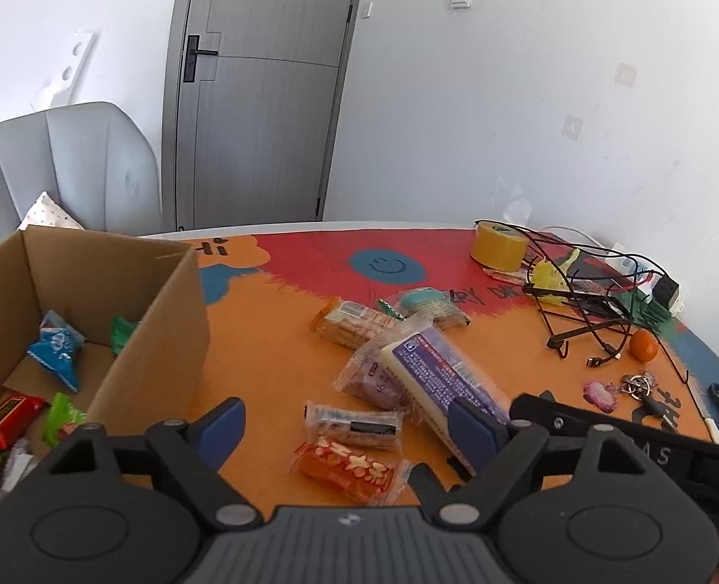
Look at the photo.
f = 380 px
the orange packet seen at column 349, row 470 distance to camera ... 194 mm.
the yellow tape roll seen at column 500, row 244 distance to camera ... 505 mm.
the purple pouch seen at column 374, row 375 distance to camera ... 262 mm.
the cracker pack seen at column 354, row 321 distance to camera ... 311 mm.
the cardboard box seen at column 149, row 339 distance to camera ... 153 mm.
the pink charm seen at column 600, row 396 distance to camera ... 312 mm.
